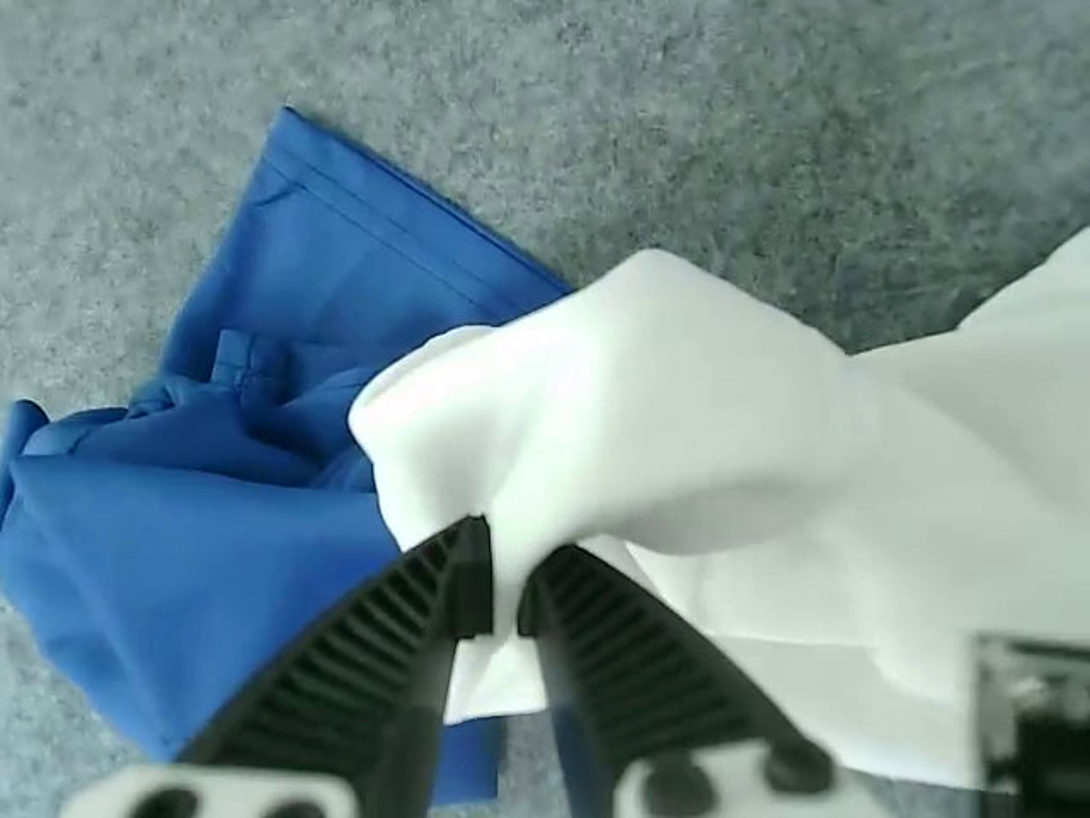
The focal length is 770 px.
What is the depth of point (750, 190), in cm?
20.5
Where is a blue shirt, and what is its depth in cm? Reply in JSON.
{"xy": [206, 495], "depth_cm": 16.2}
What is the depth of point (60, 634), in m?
0.168
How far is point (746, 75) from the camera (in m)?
0.205
